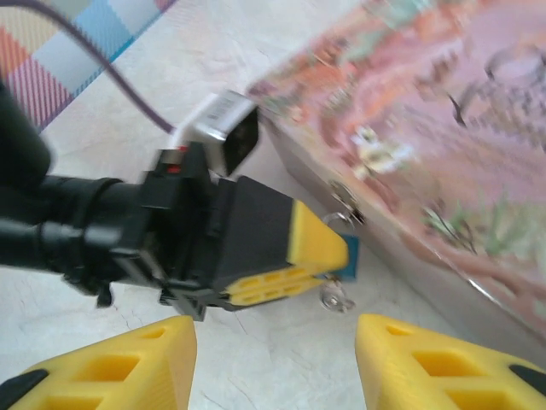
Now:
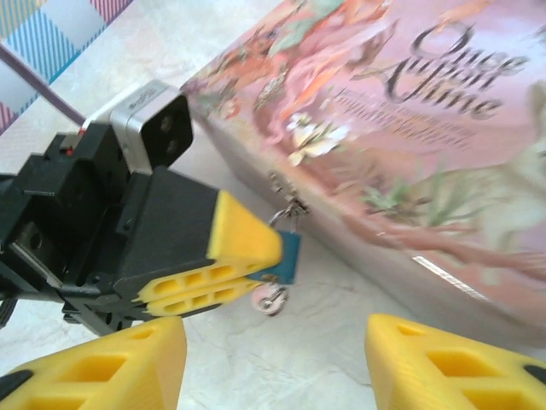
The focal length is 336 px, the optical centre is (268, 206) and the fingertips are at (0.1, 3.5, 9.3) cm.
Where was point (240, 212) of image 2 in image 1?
[313, 222]
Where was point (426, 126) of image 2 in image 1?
[492, 156]
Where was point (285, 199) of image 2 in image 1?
[344, 207]
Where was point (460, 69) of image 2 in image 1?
[534, 99]
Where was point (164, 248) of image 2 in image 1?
[251, 253]
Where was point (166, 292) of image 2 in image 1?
[248, 287]
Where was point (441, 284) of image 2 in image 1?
[492, 310]
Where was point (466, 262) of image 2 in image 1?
[521, 294]
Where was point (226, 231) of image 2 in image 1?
[302, 239]
